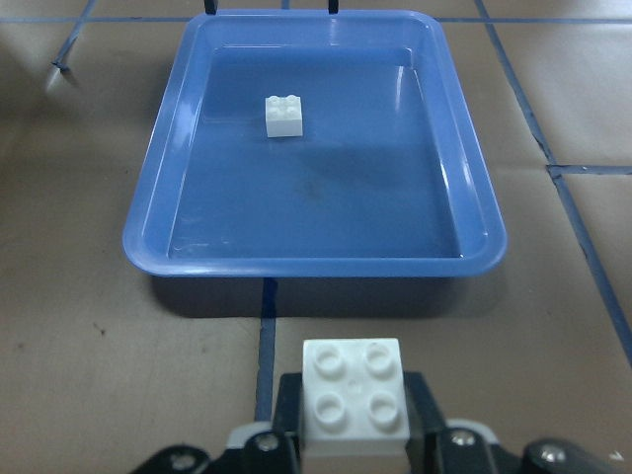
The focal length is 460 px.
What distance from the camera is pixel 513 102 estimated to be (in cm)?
45.0

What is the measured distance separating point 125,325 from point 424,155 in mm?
274

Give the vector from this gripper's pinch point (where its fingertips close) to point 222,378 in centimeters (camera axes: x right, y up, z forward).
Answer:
(-7.1, -3.0, 12.6)

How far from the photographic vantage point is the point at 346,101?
1.471ft

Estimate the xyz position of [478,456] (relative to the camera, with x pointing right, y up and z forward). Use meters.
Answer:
(0.037, -0.051, 0.105)

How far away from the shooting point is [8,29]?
0.528 metres

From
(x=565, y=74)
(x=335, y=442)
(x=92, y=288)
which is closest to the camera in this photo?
(x=335, y=442)

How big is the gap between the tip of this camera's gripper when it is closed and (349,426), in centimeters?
2.5

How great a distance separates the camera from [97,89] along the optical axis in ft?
1.509

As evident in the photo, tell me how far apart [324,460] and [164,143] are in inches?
10.29

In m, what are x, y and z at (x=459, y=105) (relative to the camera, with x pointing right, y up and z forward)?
(0.123, 0.114, 0.398)

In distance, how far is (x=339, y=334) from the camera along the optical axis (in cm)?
30.3

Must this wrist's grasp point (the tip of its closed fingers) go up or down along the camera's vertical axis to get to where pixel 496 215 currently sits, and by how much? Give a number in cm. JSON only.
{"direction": "up", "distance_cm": 7.3}

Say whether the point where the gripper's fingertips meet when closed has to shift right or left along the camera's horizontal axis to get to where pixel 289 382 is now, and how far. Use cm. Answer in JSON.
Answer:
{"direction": "left", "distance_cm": 2.1}

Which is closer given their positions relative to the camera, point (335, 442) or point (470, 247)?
point (335, 442)

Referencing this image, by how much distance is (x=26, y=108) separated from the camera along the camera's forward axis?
44.2 centimetres

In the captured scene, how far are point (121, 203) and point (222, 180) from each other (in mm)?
82

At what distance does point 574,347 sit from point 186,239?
28.0cm

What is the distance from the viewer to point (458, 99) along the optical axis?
15.85 inches

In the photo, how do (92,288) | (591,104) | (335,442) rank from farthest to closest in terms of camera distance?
(591,104) > (92,288) > (335,442)

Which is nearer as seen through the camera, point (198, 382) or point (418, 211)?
point (198, 382)

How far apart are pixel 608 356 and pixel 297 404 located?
252 millimetres

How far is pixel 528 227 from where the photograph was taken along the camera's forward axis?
0.358 meters

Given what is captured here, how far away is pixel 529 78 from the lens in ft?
1.550

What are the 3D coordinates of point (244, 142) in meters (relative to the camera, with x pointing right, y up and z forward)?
(-0.066, 0.084, 0.411)

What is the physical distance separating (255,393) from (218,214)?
14.5cm
